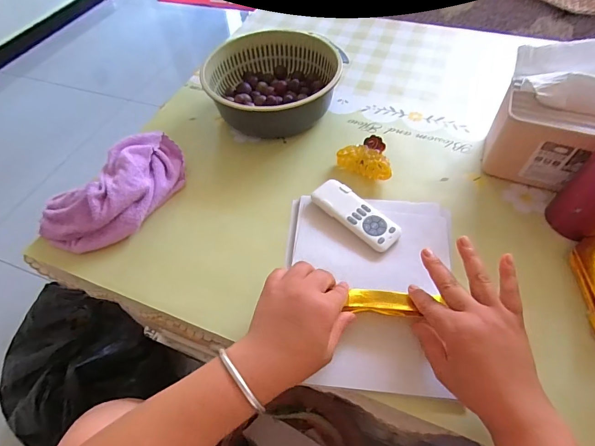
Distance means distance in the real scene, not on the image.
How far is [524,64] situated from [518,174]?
0.476ft

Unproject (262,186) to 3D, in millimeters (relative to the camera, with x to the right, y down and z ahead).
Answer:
(-55, -57, 549)

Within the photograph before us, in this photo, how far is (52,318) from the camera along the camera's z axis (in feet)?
2.267

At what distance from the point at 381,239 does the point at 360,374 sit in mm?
159

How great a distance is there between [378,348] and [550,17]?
114.5cm

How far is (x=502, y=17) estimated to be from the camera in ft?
3.426

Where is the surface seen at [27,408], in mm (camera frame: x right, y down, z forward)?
(-530, 364, 694)

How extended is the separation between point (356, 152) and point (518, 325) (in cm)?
30.0

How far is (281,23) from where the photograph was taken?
0.831 m

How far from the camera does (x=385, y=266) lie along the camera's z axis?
42.7 cm

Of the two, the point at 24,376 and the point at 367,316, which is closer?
the point at 367,316

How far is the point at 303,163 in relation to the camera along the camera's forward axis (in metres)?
0.565

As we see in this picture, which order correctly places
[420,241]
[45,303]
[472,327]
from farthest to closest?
[45,303] → [420,241] → [472,327]

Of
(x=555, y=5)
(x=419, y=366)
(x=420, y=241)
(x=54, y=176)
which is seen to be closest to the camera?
(x=419, y=366)

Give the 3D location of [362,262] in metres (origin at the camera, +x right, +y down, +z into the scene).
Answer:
(0.079, 0.049, 0.433)

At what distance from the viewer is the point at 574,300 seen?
396mm

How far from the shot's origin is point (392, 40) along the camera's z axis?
0.738 m

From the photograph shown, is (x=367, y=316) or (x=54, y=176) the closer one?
(x=367, y=316)

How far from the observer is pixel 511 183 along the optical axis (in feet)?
1.647

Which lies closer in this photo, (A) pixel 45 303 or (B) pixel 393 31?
(A) pixel 45 303

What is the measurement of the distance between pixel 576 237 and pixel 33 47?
249.6 cm

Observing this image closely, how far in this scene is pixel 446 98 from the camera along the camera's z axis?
62.5 centimetres

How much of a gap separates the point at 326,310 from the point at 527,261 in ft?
0.893
